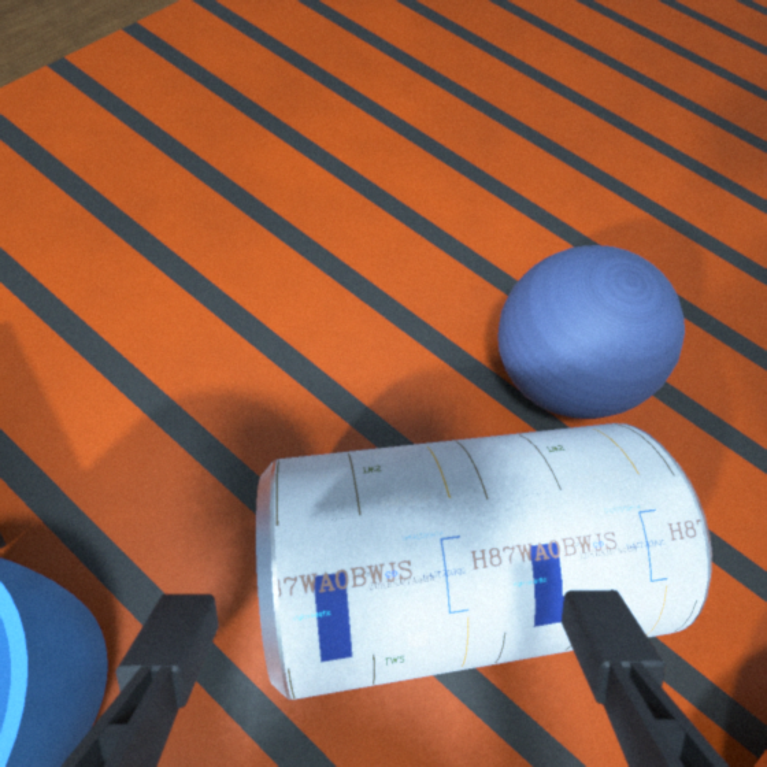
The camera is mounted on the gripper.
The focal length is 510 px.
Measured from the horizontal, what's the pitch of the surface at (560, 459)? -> 31°
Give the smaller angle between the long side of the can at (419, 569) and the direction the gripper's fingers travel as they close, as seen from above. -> 8°
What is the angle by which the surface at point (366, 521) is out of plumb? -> 81°
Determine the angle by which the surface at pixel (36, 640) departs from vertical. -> 0°
